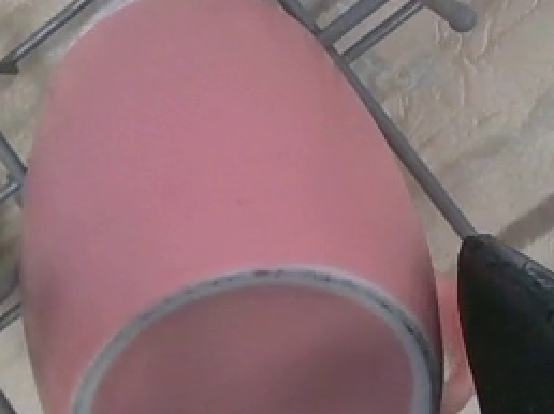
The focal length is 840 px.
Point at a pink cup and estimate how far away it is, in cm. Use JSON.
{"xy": [239, 316], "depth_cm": 11.4}
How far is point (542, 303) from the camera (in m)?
0.11
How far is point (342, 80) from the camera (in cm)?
16.8
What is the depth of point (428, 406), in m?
0.12
